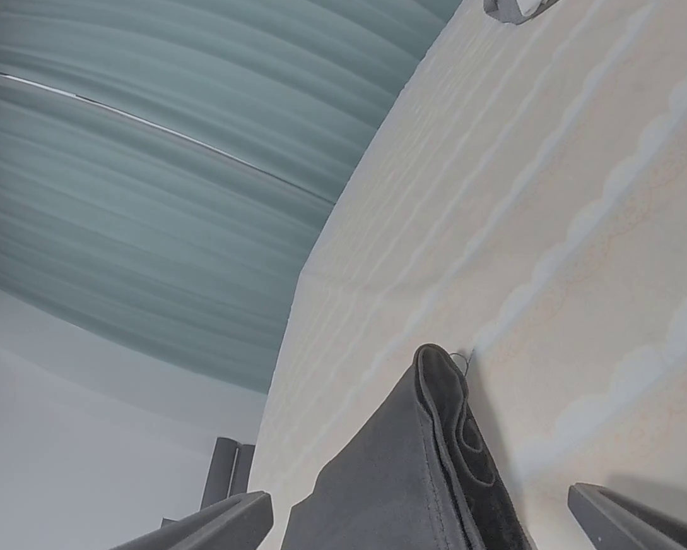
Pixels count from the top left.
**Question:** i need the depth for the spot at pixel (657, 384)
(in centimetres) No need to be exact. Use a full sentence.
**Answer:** The camera sees the spot at pixel (657, 384) at a depth of 7 centimetres.

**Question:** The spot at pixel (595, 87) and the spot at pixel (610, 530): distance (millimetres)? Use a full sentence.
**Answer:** The distance of the spot at pixel (595, 87) from the spot at pixel (610, 530) is about 236 millimetres.

